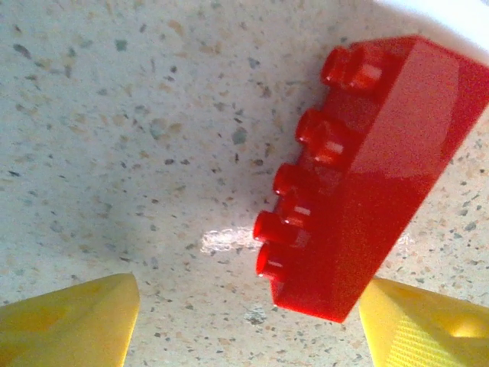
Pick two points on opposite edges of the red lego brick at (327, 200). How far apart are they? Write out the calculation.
True span ~ 6.6 cm
Opposite edges: (271, 285), (432, 43)
Span in the image = sqrt((432 - 271)**2 + (285 - 43)**2) = 291 px
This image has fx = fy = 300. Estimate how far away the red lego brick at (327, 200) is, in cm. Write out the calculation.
Depth = focal length * true span / span in the image = 300 * 6.6 / 291 = 6.8 cm
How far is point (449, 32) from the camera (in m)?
0.077
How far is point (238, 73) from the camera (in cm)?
8.0
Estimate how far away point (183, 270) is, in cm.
10.5
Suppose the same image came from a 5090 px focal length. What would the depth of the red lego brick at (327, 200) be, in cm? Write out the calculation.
Depth = focal length * true span / span in the image = 5090 * 6.6 / 291 = 115.4 cm
